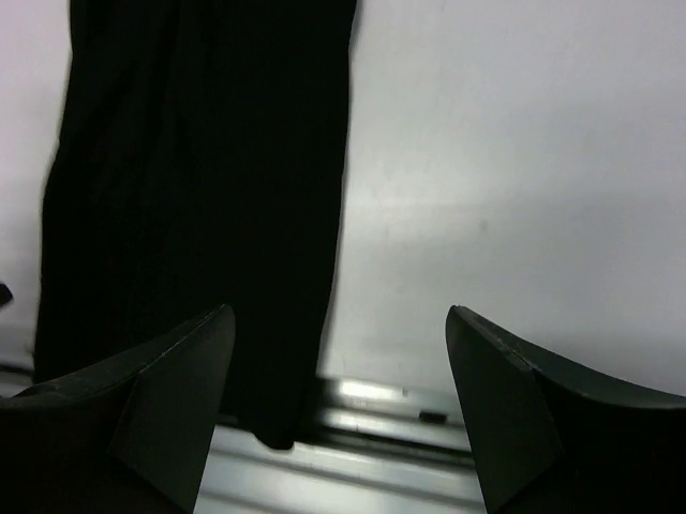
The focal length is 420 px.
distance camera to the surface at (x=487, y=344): 104 mm
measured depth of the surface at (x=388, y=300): 238 mm
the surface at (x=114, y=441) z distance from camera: 74 mm
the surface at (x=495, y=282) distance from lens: 220 mm
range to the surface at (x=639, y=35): 203 mm
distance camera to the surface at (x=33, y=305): 328 mm
